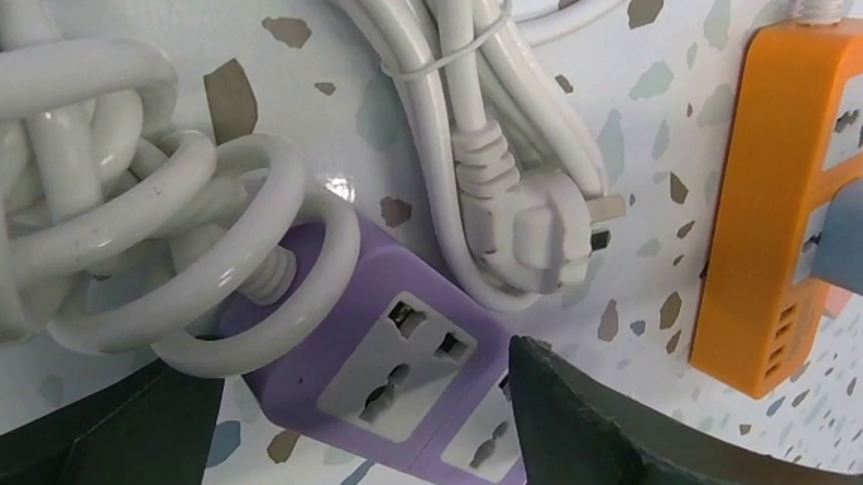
Someone ordered these by distance from the lens, farthest first: the purple power strip at [288, 386], then the orange power strip at [799, 140]. Is that correct or wrong? -> Wrong
Starting your eye at the orange power strip at [799, 140] in the image and moving it to the purple power strip at [288, 386], does your gaze move right or left? -> Left
If the camera were pointing due south, would the orange power strip at [799, 140] be east or west of the purple power strip at [288, 386]? -> West
If a sensor reports each object's distance from the lens in meters, which reading would be lower, the orange power strip at [799, 140] or the purple power strip at [288, 386]? -> The purple power strip
